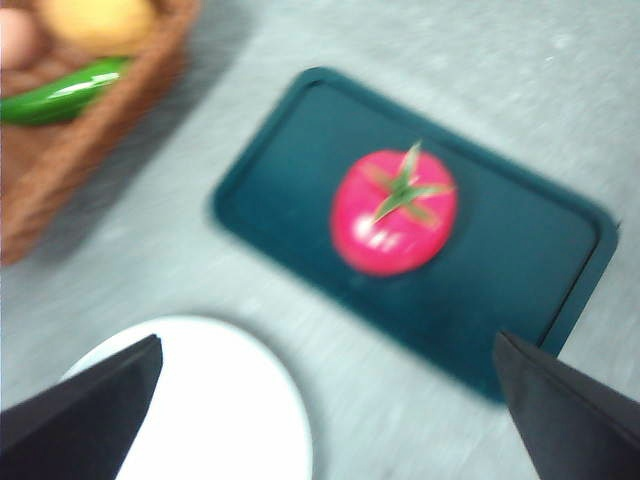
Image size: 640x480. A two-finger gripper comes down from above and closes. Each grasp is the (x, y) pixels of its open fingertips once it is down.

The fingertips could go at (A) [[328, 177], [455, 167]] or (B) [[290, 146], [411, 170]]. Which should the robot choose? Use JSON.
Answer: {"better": "A", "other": "finger_hits_object"}

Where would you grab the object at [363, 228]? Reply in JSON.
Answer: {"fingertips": [[325, 212], [461, 226]]}

